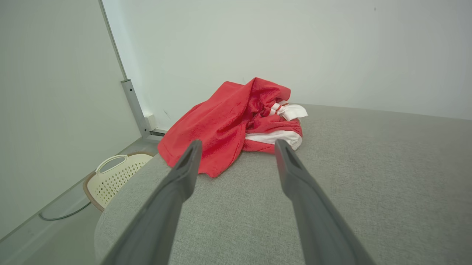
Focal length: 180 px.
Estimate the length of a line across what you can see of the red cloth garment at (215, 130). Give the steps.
Physical size ≈ 28.8 cm
Edge pixels: (158, 151), (289, 105)
Apparent size = √((289 - 158)² + (151 - 105)²) = 139 px
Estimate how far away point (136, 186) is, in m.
0.307
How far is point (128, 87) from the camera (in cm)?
82.3
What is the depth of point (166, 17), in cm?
70.1
